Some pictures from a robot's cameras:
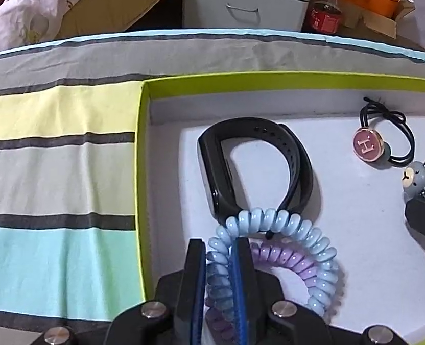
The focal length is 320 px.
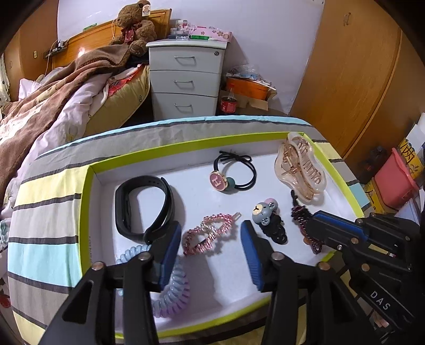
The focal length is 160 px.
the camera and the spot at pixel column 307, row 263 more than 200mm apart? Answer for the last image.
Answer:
No.
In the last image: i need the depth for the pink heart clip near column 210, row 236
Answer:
132mm.
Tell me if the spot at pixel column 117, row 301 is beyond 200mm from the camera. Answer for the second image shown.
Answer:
No.
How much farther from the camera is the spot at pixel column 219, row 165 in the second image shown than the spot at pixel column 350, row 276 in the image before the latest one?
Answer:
50mm.
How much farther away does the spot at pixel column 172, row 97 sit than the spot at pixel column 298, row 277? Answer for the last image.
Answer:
750mm.
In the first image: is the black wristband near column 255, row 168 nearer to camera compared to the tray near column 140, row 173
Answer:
No.
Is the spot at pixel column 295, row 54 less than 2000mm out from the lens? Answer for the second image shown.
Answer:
Yes.
